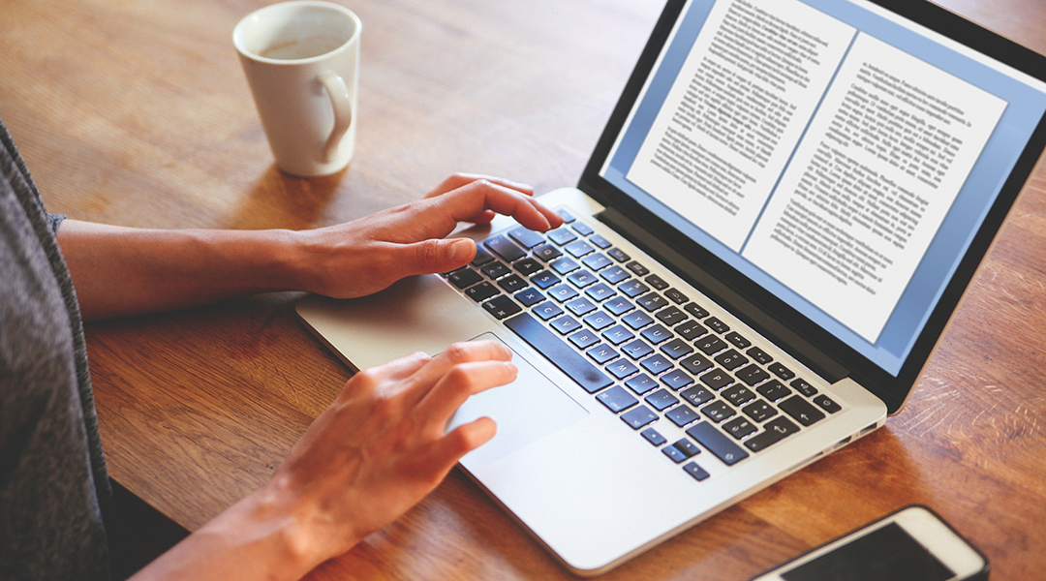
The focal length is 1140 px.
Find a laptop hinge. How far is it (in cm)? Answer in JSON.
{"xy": [726, 295], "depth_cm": 72.6}
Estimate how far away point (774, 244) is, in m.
0.712
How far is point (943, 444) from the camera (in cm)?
66.5
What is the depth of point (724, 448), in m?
0.630
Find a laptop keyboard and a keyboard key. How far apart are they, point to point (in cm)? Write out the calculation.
Laptop keyboard: at (638, 345), depth ≈ 69.5 cm
Keyboard key: at (559, 352), depth ≈ 69.3 cm
Difference in the image plane ≈ 4.9 cm
Depth difference = 69.5 - 69.3 = 0.2 cm
Straight-line distance = √(difference in the image plane² + depth difference²) = √(4.9² + 0.2²) = 4.9 cm
